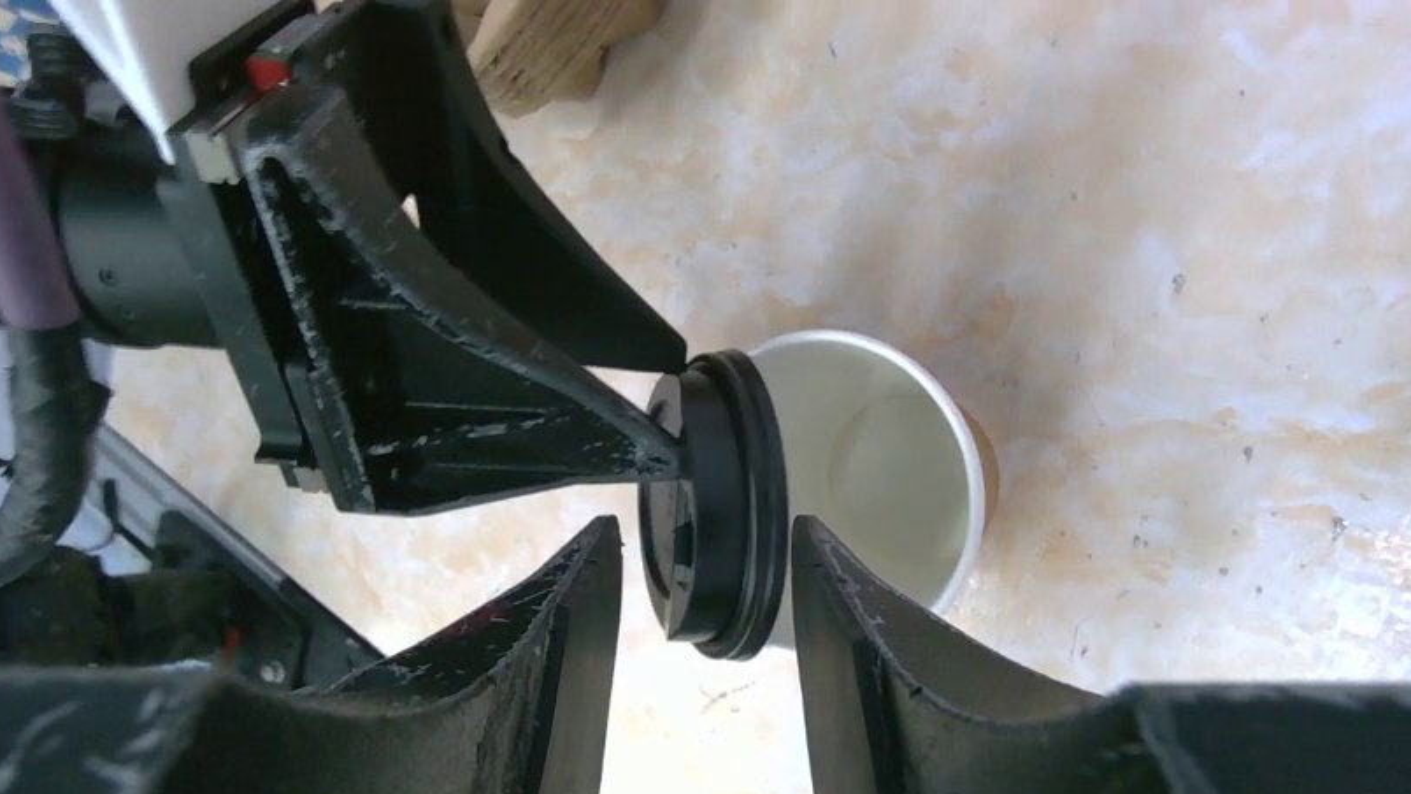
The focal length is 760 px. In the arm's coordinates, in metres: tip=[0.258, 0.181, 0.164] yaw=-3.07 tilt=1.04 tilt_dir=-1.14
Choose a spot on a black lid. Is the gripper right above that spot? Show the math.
Black lid: pixel (713, 517)
Spot straight below the gripper: (924, 510)
Gap right in the image ≈ -0.021 m
Gap up in the image ≈ 0.001 m
Image right, in the arm's axes = (cos(yaw), sin(yaw)) = (cos(-3.07), sin(-3.07)) = (-0.997, -0.072)
Image up, in the arm's axes = (-sin(yaw), cos(yaw)) = (0.072, -0.997)
Move = gap right * image right + gap up * image up = -0.021 * (-0.997, -0.072) + 0.001 * (0.072, -0.997) = (0.021, 0.001) m
Target = tip + move = (0.258, 0.181) + (0.021, 0.001) = (0.279, 0.182) m
Distance to move = sqrt(0.021^2 + 0.001^2) = 0.021 m
Lined up (within 0.02 m)? 0.021 >= 0.02, so no
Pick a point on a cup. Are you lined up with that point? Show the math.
Cup: pixel (883, 464)
Spot straight below the gripper: (924, 510)
Gap right in the image ≈ -0.015 m
Gap up in the image ≈ 0.016 m
Image right, in the arm's axes = (cos(yaw), sin(yaw)) = (cos(-3.07), sin(-3.07)) = (-0.997, -0.072)
Image up, in the arm's axes = (-sin(yaw), cos(yaw)) = (0.072, -0.997)
Move = gap right * image right + gap up * image up = -0.015 * (-0.997, -0.072) + 0.016 * (0.072, -0.997) = (0.016, -0.015) m
Target = tip + move = (0.258, 0.181) + (0.016, -0.015) = (0.274, 0.166) m
Distance to move = sqrt(0.016^2 + (-0.015)^2) = 0.022 m
Lined up (within 0.02 m)? 0.022 >= 0.02, so no
